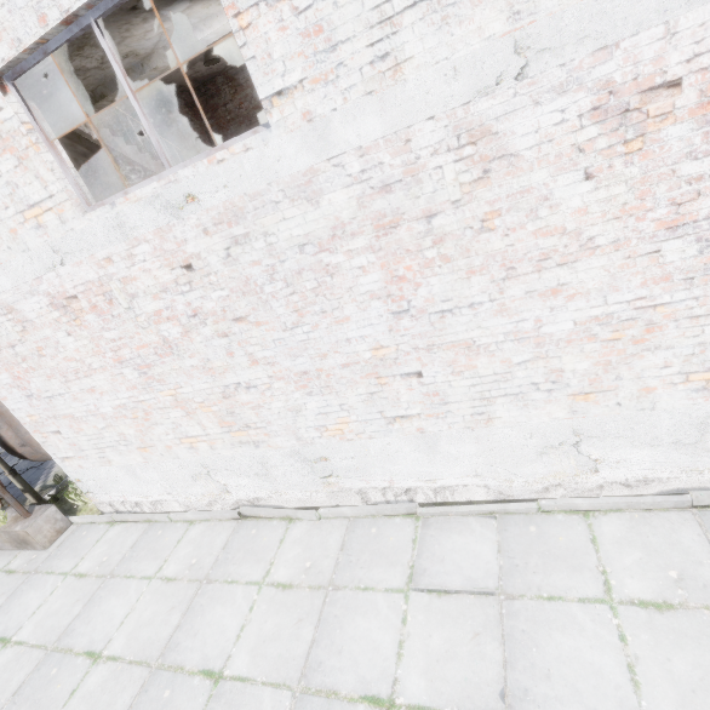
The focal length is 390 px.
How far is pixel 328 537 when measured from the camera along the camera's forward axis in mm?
5456

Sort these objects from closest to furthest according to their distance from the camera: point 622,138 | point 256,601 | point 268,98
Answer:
1. point 622,138
2. point 268,98
3. point 256,601

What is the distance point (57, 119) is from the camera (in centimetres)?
564

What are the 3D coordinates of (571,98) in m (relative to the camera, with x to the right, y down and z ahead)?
(1.58, -1.87, 2.74)

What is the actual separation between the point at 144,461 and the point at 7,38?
5.59 m

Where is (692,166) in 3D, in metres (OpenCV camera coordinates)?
(2.49, -1.39, 2.75)

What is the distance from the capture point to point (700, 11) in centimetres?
234

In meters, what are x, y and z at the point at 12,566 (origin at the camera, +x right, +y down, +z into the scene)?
(-6.40, 3.95, 7.56)

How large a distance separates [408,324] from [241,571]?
4210mm

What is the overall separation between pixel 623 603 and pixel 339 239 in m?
4.32

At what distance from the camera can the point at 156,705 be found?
436cm

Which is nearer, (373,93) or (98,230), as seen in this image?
(373,93)

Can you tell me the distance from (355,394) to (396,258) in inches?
69.5

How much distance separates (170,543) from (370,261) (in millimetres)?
5796

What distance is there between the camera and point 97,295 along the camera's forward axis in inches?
195

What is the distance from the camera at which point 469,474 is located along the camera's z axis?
16.0ft

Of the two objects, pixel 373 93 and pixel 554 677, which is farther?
pixel 554 677

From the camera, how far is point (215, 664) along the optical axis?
4.52 metres

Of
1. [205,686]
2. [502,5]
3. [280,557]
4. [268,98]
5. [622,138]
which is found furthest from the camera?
[280,557]

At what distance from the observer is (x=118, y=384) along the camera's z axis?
18.9ft

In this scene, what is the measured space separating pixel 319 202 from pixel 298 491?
424cm

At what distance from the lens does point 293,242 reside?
3.90 m

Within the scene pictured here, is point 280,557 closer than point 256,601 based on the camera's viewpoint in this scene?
No
